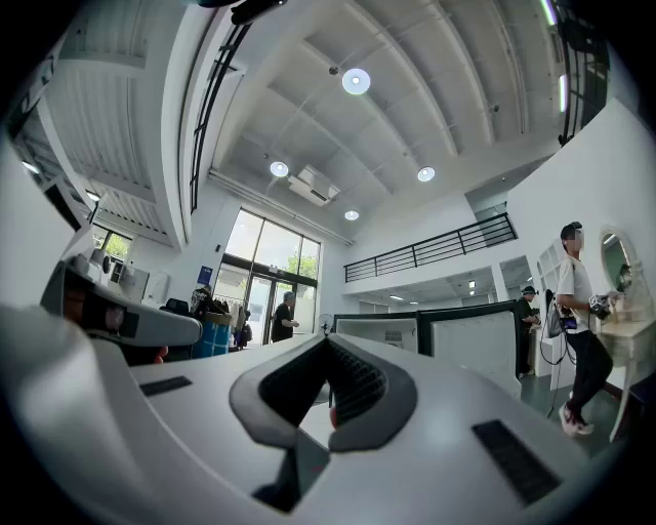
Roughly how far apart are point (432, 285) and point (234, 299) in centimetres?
566.6

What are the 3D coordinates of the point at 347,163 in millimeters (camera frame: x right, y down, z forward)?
(628, -2915, 4256)

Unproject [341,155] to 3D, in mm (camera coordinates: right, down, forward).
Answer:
(424, -3045, 4030)

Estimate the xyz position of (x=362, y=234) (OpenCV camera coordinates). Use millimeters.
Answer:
(1386, -997, 6010)

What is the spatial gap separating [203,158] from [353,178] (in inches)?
166.86

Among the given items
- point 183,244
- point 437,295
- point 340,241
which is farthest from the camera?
point 340,241

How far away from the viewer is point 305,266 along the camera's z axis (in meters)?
5.574

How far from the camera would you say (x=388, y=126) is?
3053 mm

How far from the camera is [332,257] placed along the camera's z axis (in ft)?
19.865

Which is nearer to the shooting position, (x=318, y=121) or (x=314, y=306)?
(x=318, y=121)

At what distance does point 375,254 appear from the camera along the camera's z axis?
5329 millimetres

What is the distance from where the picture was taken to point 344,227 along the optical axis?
6.565 metres

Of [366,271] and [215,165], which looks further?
[366,271]

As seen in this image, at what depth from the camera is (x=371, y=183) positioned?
15.732 feet

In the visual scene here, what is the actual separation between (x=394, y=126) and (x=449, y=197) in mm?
2544

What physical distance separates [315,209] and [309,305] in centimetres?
354.0

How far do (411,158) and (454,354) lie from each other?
5.181 metres

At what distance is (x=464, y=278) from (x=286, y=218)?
5.802m

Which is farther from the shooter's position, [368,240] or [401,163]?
[368,240]

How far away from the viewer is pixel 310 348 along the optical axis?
0.266 ft

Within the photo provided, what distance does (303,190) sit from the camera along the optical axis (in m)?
4.638

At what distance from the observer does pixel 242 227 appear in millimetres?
4432

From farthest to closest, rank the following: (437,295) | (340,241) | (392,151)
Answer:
(340,241)
(437,295)
(392,151)
